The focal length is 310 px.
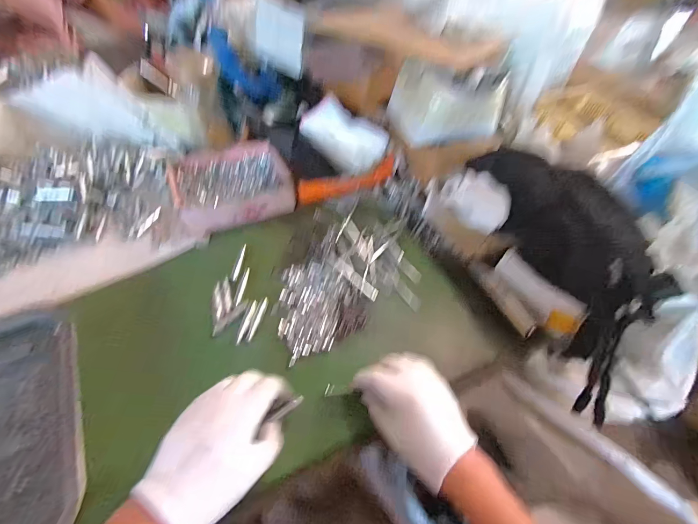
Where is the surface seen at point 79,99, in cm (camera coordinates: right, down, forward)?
(-45.6, -27.5, 52.0)

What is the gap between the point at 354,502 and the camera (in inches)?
15.61

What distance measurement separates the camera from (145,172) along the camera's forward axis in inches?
21.27

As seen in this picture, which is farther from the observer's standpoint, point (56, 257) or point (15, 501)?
point (56, 257)

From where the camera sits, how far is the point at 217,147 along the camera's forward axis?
549mm

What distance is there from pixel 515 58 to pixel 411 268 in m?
1.185

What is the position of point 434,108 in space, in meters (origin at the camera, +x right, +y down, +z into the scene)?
(0.121, -0.219, 0.438)

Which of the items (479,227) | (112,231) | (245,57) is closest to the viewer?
(479,227)

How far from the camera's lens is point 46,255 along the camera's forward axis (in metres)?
0.441

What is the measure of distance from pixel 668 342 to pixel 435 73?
2.008 ft

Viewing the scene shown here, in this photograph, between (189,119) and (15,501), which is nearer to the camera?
(15,501)

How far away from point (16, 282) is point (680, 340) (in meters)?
1.042

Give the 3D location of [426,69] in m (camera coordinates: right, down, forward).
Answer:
(0.106, -0.264, 0.421)

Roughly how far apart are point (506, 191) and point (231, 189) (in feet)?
1.397

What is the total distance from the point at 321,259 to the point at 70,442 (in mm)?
327

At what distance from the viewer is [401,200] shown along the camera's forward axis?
55.7cm

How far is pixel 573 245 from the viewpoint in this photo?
380mm

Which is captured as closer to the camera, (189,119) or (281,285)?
(281,285)

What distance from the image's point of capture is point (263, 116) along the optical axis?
0.570m

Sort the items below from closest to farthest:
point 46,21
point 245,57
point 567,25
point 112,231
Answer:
point 112,231 < point 245,57 < point 46,21 < point 567,25

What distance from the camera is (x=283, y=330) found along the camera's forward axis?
0.395 m

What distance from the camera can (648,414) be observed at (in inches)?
19.34

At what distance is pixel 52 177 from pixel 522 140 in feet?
3.879
